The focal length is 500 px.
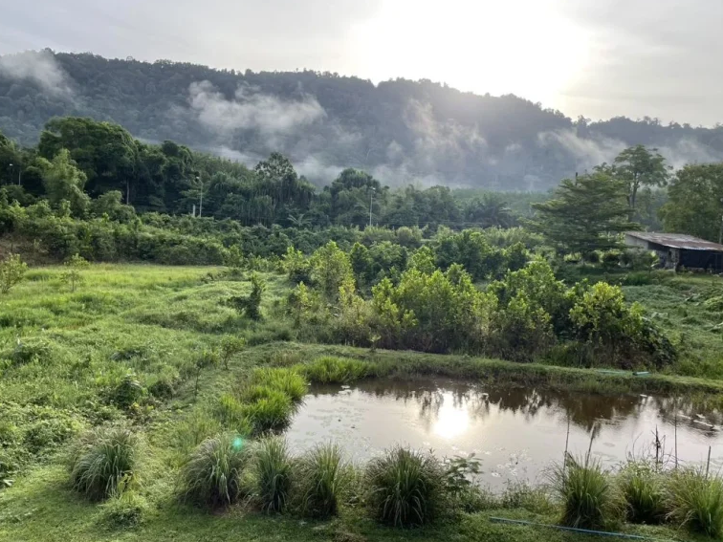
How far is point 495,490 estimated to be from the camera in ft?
20.2

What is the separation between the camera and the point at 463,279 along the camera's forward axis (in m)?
12.9

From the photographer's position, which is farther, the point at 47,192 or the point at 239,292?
the point at 47,192

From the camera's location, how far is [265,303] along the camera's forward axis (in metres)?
15.3

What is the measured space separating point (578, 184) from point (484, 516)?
23.7m

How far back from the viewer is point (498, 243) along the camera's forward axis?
32843 mm

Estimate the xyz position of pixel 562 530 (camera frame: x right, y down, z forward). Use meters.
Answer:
(1.95, 2.52, 4.89)

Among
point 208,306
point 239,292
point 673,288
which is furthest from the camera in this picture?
point 673,288

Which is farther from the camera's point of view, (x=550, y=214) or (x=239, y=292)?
(x=550, y=214)

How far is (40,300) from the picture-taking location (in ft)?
40.2

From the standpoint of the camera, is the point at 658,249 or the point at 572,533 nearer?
the point at 572,533

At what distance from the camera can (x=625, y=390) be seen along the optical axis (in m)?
10.1

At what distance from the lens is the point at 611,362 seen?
11.3m

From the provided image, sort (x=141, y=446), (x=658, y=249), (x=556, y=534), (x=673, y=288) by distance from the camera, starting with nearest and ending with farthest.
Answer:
(x=556, y=534) < (x=141, y=446) < (x=673, y=288) < (x=658, y=249)

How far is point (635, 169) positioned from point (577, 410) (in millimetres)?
33525

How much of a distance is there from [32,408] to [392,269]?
1361 cm

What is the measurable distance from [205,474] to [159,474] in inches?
35.3

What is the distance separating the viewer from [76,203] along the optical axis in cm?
2543

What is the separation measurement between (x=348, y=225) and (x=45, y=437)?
3565 cm

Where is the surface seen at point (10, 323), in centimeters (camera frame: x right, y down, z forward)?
(-742, 111, 1063)

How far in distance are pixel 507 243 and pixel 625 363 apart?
2204cm

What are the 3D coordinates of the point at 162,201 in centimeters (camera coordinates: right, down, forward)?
(-1484, -519, 3749)

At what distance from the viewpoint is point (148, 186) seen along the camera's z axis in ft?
124
